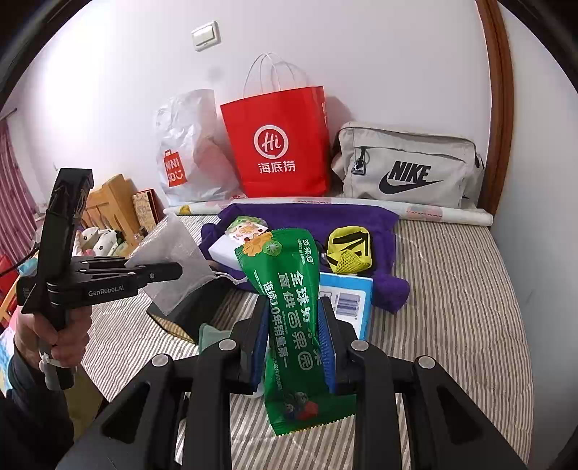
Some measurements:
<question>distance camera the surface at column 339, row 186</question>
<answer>0.569 metres</answer>
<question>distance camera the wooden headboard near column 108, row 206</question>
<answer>0.872 metres</answer>
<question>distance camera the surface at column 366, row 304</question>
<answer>0.238 metres</answer>
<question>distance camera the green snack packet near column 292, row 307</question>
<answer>0.115 metres</answer>
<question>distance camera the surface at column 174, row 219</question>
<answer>0.214 metres</answer>
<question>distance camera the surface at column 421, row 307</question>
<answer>0.280 metres</answer>
